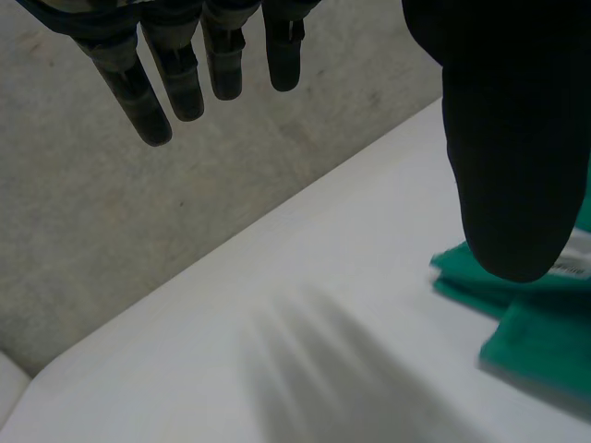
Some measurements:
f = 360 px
Ranking point (370, 75) and point (134, 377) by depth, the farther comes out as point (370, 75).
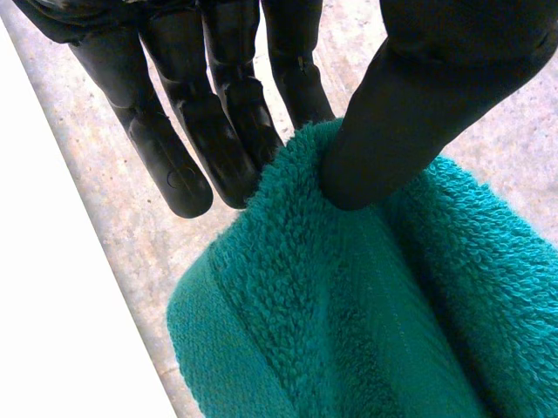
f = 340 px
Ranking point (23, 304) and point (506, 147) by depth, the farther comes out as point (506, 147).
